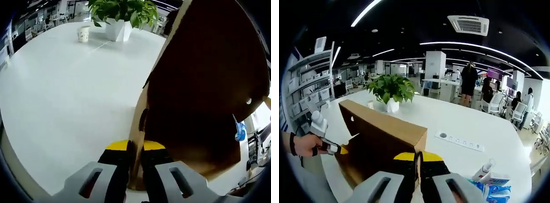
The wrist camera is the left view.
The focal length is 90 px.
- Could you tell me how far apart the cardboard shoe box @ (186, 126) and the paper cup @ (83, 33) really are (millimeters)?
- 535 mm
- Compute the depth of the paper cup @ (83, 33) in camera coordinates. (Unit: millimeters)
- 305 mm
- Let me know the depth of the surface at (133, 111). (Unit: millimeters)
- 207 mm
